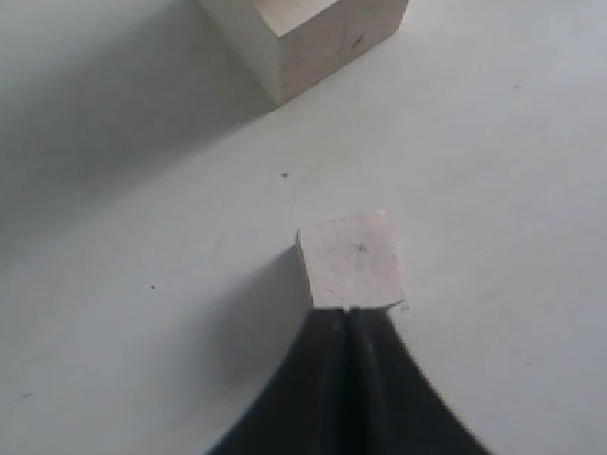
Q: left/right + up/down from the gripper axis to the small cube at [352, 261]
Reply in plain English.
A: The alignment correction needed for the small cube at [352, 261] in the gripper's frame is 1 mm to the right and 68 mm down.
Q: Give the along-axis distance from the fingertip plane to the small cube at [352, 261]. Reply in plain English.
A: For the fingertips to be even with the small cube at [352, 261], the arm must advance 165 mm.
